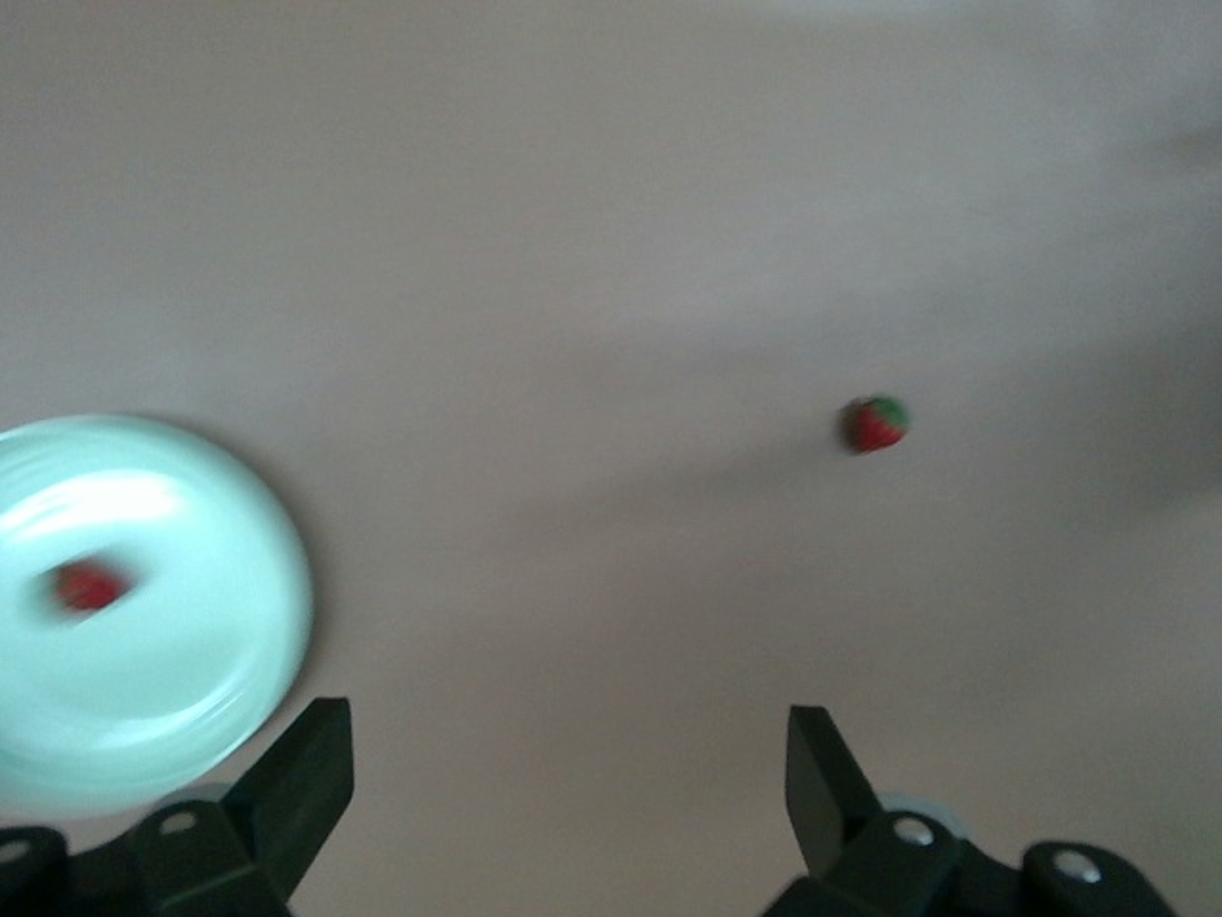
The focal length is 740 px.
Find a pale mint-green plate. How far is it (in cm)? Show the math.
Location: (125, 698)
Edge pixels: (155, 425), (155, 797)
Size in the image = 797 - 425 = 372 px
Physical size ≈ 19.6 cm
Depth = focal length * physical size / size in the image = 740 * 19.6 / 372 = 39.0 cm
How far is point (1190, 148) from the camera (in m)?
0.500
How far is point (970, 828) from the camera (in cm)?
51.9
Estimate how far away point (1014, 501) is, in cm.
50.0
